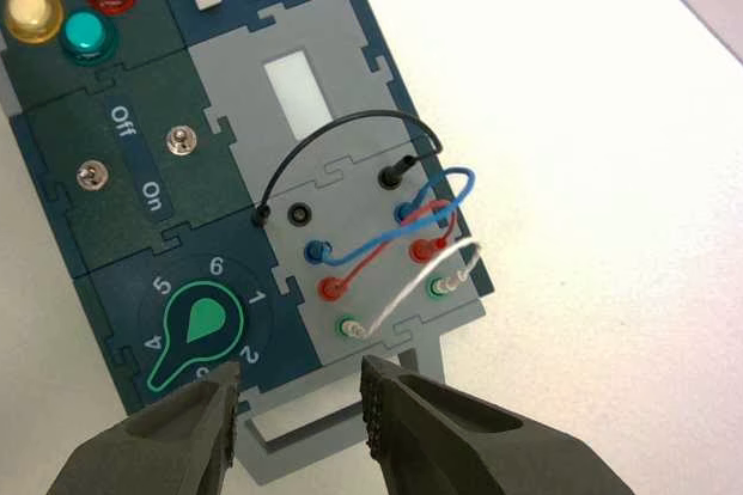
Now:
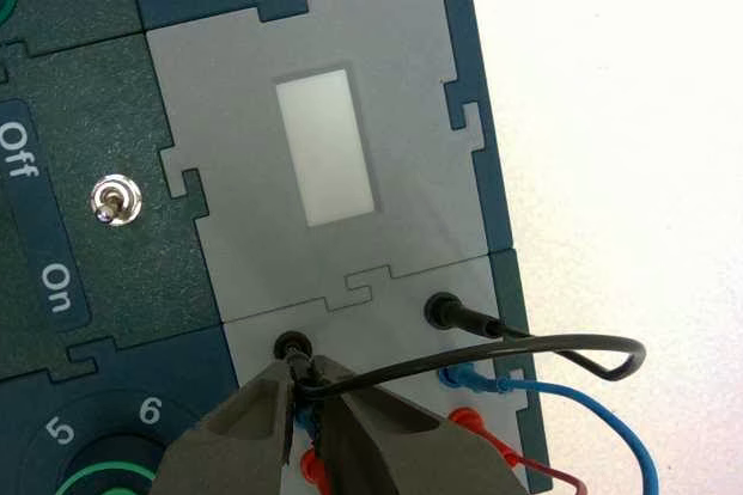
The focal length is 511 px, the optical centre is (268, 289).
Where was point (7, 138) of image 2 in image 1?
[117, 115]
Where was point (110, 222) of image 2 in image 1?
[180, 154]
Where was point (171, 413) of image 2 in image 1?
[229, 266]
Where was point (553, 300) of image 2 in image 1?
[493, 205]
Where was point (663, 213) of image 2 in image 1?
[557, 132]
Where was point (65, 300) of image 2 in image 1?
[157, 203]
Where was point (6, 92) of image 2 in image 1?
[114, 91]
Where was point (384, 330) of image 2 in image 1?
[355, 196]
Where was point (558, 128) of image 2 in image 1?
[464, 87]
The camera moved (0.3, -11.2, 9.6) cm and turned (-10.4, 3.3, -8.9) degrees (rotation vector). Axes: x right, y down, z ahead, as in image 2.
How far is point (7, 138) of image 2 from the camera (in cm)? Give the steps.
Match in image 1: (117, 115)
Lens distortion: small
Corrected for the turn = (117, 115) rotated by (10.4, -3.3, 8.9) degrees = (109, -28)
Disparity in y = -28 - 138 = -166 px
Pixels from centre = -28 - 289 = -317 px
Depth = (focal length · move down - pixels from centre · move ahead) / disparity = (511 · (-11.2) - (-317) · 9.6) / (-166) = (-5723.2 - (-3043.2)) / (-166) = -2680 / (-166) = 16.1 cm
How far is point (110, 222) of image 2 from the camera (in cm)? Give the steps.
Match in image 1: (180, 154)
Lens distortion: small
Corrected for the turn = (180, 154) rotated by (10.4, -3.3, 8.9) degrees = (173, 31)
Disparity in y = 31 - 222 = -191 px
Pixels from centre = 31 - 289 = -258 px
Depth = (focal length · move down - pixels from centre · move ahead) / disparity = (511 · (-11.2) - (-258) · 9.6) / (-191) = (-5723.2 - (-2476.8)) / (-191) = -3246.4 / (-191) = 17.0 cm
